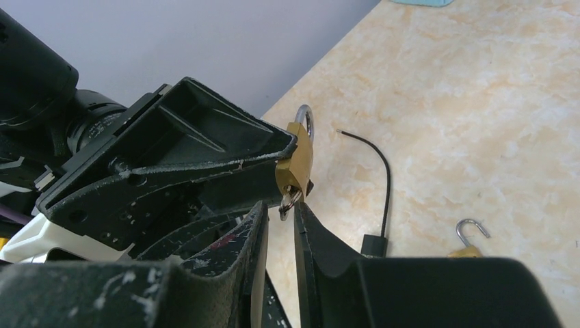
Q: How much distance separates the camera from the spot at pixel (204, 129), in meters? Tell me briefly.
A: 0.165 metres from the camera.
Q: Which object has the greater depth, the spot at pixel (555, 115) or the spot at pixel (328, 249)? Tell me briefly.
A: The spot at pixel (555, 115).
Q: what is distance of the spot at pixel (432, 35) to the camera
Use meters. Tell me briefly.
A: It's about 0.560 metres away.
Q: how far away is the spot at pixel (432, 35) from the spot at pixel (25, 121)
Use meters. Tell me briefly.
A: I get 0.619 metres.
